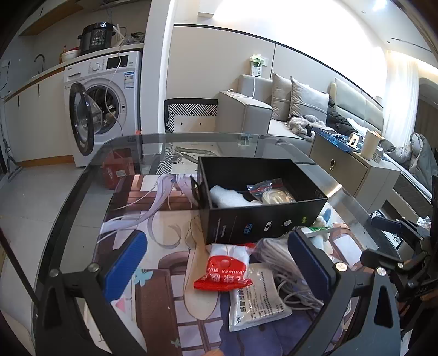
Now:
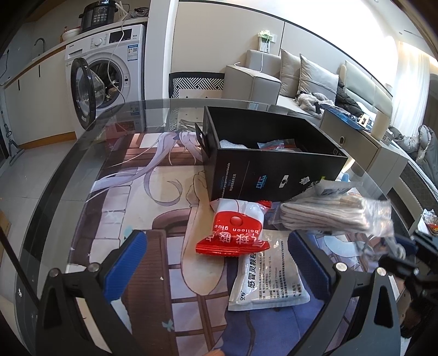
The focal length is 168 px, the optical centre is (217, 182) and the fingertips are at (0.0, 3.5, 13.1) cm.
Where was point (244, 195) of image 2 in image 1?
[233, 239]
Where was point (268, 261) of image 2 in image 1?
[253, 289]
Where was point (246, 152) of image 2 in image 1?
[233, 209]
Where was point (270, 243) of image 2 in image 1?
[253, 279]
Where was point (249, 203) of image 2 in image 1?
[237, 247]
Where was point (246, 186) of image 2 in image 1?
[235, 233]
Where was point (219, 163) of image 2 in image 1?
[211, 218]
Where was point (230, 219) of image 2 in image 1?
[220, 262]
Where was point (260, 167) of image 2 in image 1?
[246, 218]
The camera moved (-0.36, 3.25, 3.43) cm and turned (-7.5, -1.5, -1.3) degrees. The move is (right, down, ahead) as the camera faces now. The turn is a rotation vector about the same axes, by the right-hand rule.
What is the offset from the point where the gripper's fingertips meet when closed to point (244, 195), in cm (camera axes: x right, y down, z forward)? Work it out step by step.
In image 1: (233, 239)
Lens distortion: too large to triangulate
Estimated depth ~ 18.1 cm
Right of the camera = (x - centre x) * depth / focal length = (244 - 217) * 18.1 / 168 = 2.9 cm
Down from the camera = (y - centre y) * depth / focal length = (195 - 182) * 18.1 / 168 = 1.4 cm
Offset = (right, down, depth) - fingertips = (2.9, 1.4, 18.1) - (0.0, 3.5, 13.1) = (2.9, -2.1, 5.0) cm
Is that point where the fingertips would close? no
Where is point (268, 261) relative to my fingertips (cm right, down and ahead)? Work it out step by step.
In image 1: (253, 289)
Lens distortion: too large to triangulate
Estimated depth ~ 13.6 cm
Right of the camera ~ 4.6 cm
Down from the camera ~ 7.2 cm
Offset = (right, down, depth) - fingertips = (4.6, 7.2, 13.6) - (0.0, 3.5, 13.1) = (4.6, 3.7, 0.5) cm
Is that point where the fingertips would close? no
